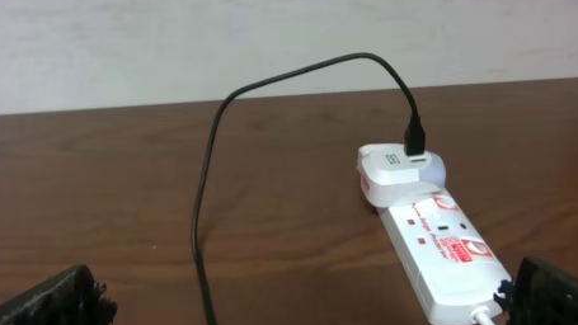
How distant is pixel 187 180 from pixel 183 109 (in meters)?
0.182

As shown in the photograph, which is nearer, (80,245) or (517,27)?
(80,245)

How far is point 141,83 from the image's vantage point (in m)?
0.586

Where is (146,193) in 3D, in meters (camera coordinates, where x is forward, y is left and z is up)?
(0.419, 0.143, -0.031)

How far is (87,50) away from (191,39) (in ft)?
0.456

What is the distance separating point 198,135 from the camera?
1.706 ft

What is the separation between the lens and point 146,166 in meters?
0.461

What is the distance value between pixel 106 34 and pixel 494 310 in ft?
1.768

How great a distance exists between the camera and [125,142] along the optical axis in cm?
51.2

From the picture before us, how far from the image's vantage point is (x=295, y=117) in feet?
1.806

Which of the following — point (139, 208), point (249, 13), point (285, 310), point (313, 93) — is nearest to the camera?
point (285, 310)

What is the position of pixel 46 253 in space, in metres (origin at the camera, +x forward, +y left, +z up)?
(0.353, 0.206, -0.077)

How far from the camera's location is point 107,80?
0.577 meters

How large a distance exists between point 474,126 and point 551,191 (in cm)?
13.6

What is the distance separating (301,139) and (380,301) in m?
0.245

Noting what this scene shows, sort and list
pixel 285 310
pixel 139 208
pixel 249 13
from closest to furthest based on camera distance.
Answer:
pixel 285 310 → pixel 139 208 → pixel 249 13

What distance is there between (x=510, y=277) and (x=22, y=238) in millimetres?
405

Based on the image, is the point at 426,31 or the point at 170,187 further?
the point at 426,31

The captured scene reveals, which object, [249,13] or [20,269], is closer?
[20,269]

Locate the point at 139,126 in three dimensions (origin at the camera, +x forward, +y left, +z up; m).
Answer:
(0.548, 0.199, 0.048)

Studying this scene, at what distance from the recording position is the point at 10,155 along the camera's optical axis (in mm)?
497

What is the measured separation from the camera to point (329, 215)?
37.9cm

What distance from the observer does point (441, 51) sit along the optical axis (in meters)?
0.607
